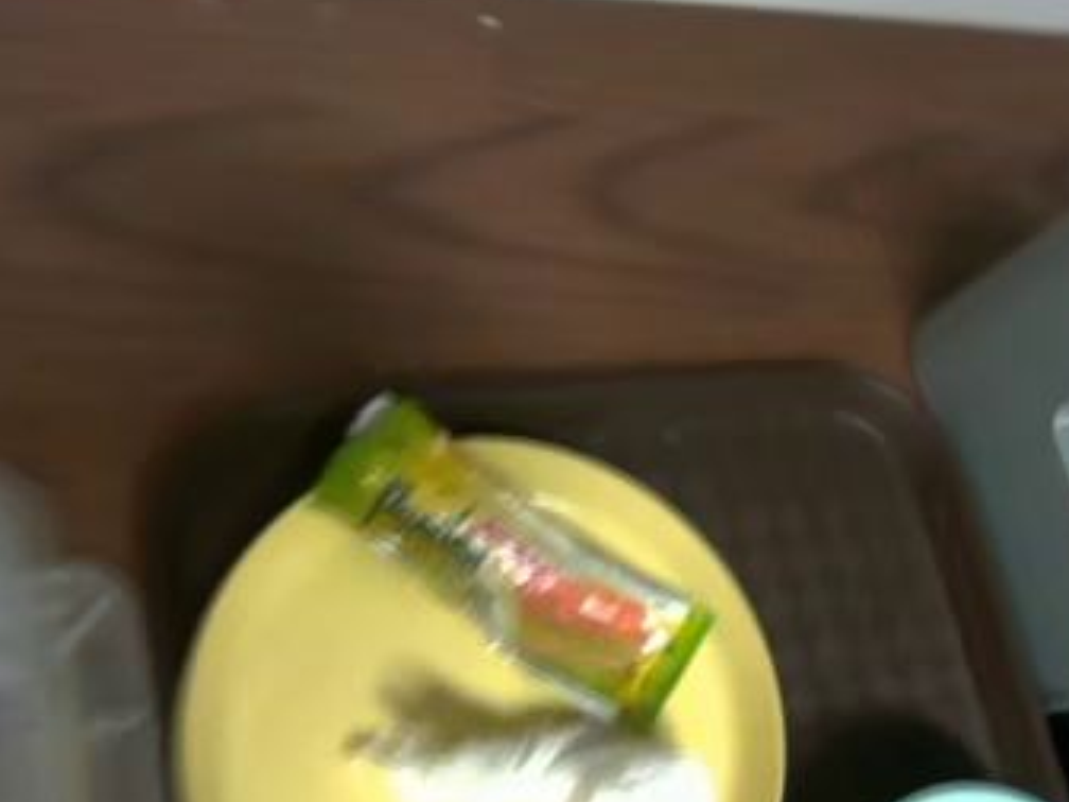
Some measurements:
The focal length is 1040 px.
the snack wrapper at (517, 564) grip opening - 4.2 centimetres
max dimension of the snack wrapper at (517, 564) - 13.2 centimetres
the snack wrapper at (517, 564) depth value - 33.2 centimetres
